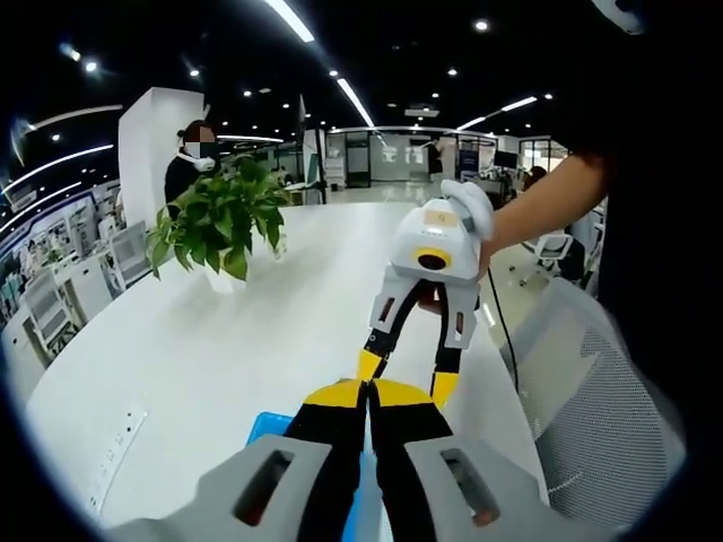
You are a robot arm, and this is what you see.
Input: Looking at this photo, would you say pixel (x=441, y=120) is nearer to the camera than pixel (x=208, y=334)? True or false?
Output: False.
Input: Estimate the distance from the camera to pixel (x=232, y=273). Tell me briefly.
Output: Pixel (x=232, y=273) sits about 48.2 cm away.
Input: Check whether pixel (x=416, y=300) lies at a greater depth than pixel (x=227, y=261). True or false?
Output: False.
Input: Say whether pixel (x=380, y=82) is located less than 700 cm from the camera that shot this. True or false?
Output: True.
